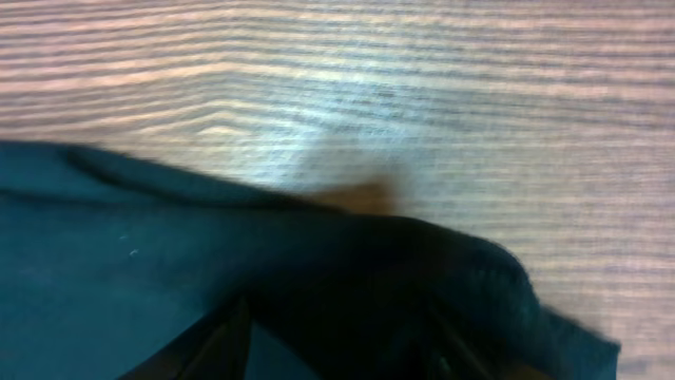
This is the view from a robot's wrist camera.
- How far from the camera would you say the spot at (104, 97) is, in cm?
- 12.6 cm
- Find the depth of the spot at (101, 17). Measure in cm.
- 12.6 cm
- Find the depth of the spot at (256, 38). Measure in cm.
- 12.3 cm
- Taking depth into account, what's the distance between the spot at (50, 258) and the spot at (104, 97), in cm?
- 6.2 cm
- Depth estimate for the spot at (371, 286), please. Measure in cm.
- 11.9 cm
